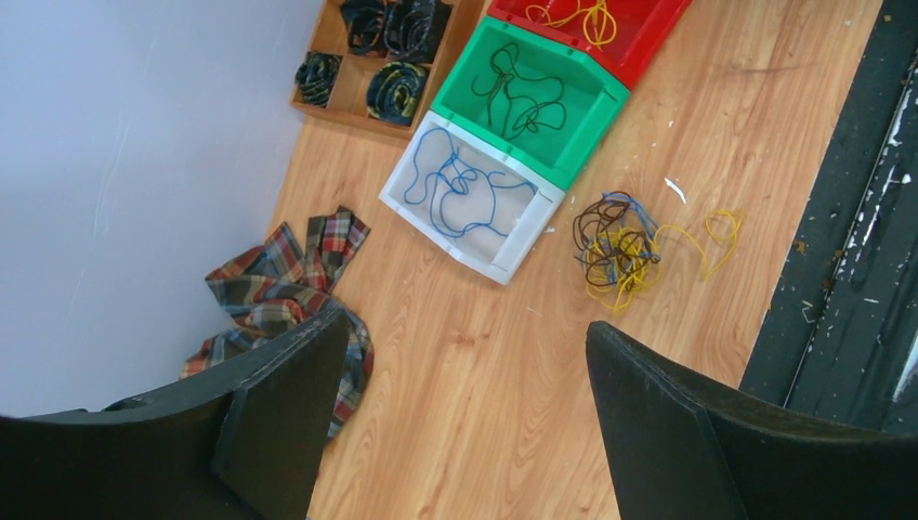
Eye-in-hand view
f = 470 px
fingertips—the red bin seen at column 629, row 48 distance in cm?
Answer:
42.7
Please estimate the fingertips' distance from the white bin seen at column 476, row 200. [cm]
Answer:
44.0
